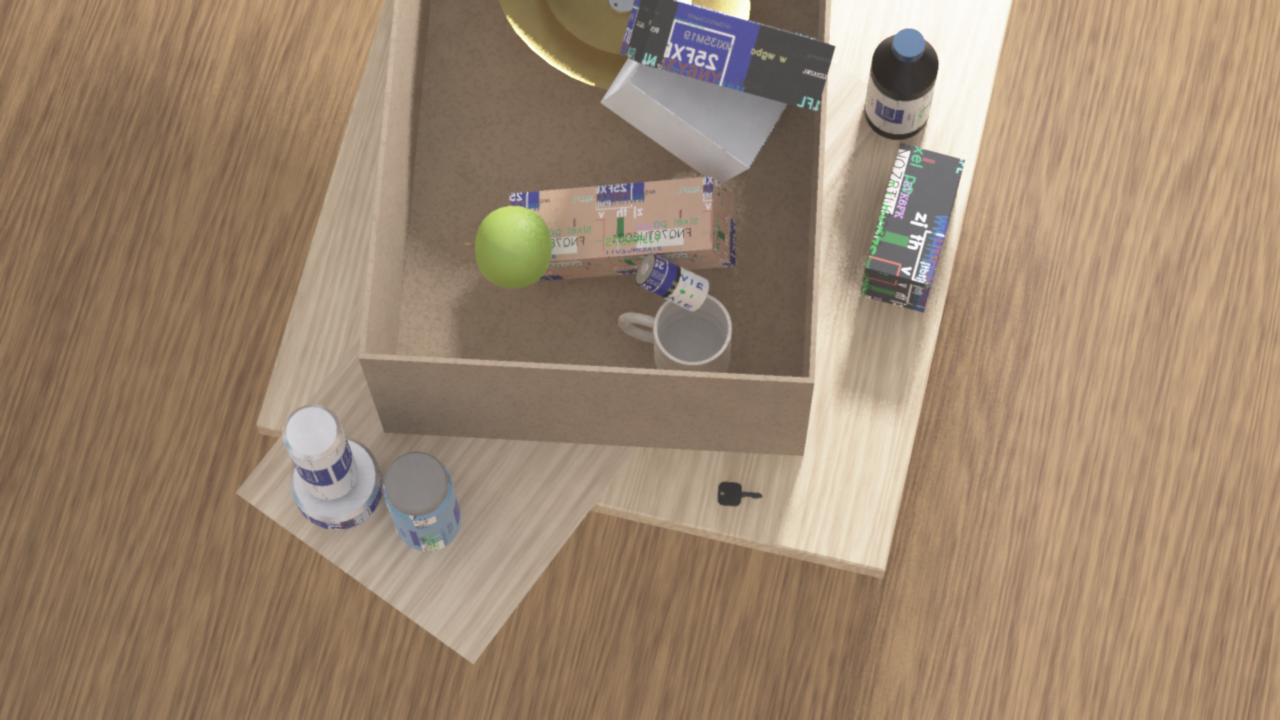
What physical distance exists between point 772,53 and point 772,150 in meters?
0.269

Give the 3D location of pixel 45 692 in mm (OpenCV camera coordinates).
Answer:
(-738, 413, 3386)

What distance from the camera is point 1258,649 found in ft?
11.094

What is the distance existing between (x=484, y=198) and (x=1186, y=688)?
3.998 ft

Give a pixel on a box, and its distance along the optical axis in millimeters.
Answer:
(728, 51), 2416 millimeters

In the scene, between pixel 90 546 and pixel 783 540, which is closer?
pixel 783 540

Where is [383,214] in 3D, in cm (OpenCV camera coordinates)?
(-23.2, -13.2, 247.0)

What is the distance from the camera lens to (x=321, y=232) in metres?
2.667

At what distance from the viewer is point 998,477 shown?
3458mm

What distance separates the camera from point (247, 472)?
347.4cm

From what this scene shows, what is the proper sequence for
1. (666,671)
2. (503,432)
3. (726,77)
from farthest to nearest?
(666,671) > (503,432) > (726,77)

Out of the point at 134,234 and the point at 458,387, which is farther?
the point at 134,234

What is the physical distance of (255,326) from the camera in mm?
3538

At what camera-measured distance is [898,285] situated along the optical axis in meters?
2.582

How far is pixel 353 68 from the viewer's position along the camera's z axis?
3.654 m

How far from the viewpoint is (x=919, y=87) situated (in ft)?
8.479

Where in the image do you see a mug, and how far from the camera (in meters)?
(686, 336), 2.619 meters

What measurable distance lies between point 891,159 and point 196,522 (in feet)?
3.898

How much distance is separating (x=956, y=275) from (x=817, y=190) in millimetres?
1132
